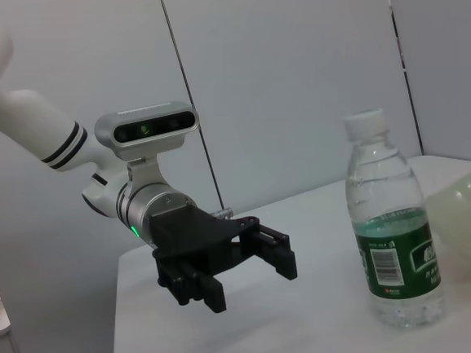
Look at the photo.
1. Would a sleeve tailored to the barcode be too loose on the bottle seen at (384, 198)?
no
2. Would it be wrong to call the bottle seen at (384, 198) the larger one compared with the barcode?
no
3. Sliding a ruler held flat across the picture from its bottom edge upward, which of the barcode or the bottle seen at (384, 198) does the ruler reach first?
the barcode
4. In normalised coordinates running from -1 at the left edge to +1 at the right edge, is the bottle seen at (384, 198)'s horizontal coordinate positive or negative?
positive
